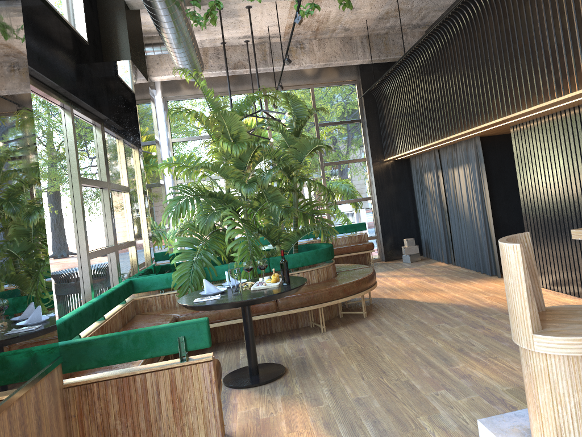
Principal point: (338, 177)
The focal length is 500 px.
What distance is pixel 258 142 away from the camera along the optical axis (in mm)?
5972

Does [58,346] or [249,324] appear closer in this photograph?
[58,346]

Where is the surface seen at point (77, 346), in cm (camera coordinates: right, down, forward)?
(-142, 91, 273)

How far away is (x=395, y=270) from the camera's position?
352 inches

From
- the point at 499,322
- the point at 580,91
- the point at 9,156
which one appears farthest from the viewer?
the point at 499,322

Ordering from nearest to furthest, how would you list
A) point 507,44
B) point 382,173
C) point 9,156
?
point 9,156 < point 507,44 < point 382,173

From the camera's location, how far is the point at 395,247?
10.3 m

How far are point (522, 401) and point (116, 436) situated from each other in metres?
2.40

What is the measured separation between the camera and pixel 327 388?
3.83m

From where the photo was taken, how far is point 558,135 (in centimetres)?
548

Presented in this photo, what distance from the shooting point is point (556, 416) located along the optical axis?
2222mm

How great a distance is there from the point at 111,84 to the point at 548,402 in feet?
17.4

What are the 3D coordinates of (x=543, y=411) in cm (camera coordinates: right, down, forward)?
(92, 105, 228)

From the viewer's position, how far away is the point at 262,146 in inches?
234

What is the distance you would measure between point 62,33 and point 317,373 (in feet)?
11.9

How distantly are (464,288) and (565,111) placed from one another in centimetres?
269

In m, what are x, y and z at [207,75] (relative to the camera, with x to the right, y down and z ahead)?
(-2.45, -1.90, 9.38)

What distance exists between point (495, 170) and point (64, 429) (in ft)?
20.5

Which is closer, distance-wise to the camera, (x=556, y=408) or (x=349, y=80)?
(x=556, y=408)

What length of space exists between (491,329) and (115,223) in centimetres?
411

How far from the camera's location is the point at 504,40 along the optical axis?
5.43 meters

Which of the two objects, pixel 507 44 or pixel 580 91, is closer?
pixel 580 91

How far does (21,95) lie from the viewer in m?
2.64
